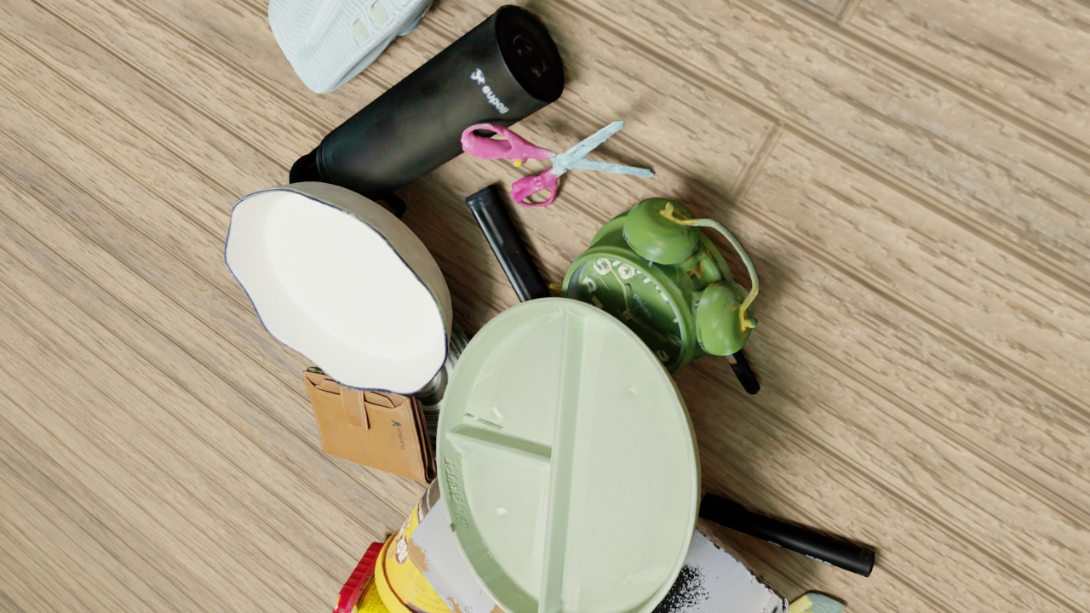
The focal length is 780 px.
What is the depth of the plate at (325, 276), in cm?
63.8
